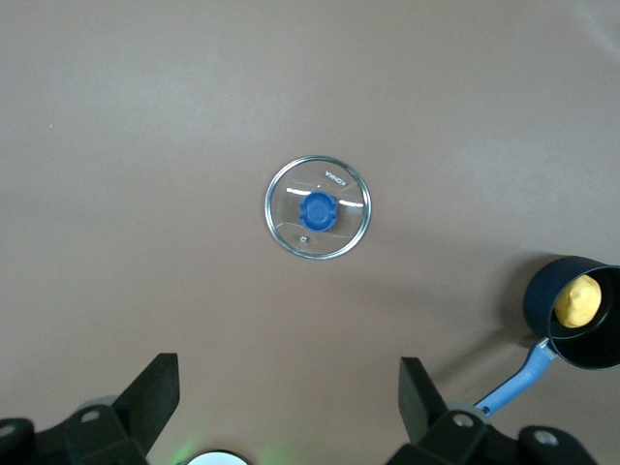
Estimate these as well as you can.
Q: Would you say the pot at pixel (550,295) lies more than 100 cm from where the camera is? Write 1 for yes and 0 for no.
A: 0
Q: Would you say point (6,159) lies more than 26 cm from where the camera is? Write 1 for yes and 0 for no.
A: 1
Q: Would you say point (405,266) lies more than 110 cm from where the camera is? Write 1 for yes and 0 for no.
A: 0
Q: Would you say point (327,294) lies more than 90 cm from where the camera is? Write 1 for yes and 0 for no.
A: 0
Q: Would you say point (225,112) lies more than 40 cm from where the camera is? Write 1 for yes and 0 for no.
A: 1
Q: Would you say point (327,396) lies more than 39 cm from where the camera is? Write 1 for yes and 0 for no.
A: 1
